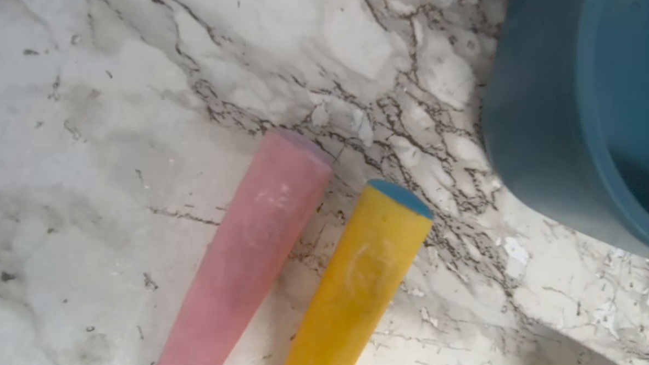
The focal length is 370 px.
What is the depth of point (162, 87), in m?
0.13
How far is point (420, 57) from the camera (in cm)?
15.8
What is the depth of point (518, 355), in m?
0.17
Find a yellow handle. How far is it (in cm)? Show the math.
Pixel: (389, 226)
Edge pixels: (305, 314), (364, 346)
Span in the image = √((364 − 305)² + (346 − 314)²) = 67 px
Physical span ≈ 2.1 cm
Distance from the camera = focal length × physical span / span in the image = 370 × 2.1 / 67 = 11.6 cm
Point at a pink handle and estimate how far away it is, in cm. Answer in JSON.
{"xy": [249, 258], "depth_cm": 11.2}
